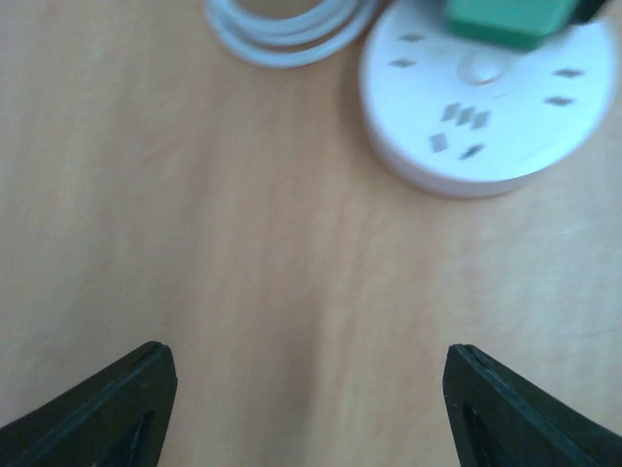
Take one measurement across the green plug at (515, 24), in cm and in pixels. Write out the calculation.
True size ≈ 4.8 cm
Edge pixels: (449, 24), (566, 24)
Apparent size = 566 − 449 = 117 px
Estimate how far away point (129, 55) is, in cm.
22.4
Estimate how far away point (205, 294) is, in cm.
20.1
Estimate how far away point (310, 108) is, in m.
0.202
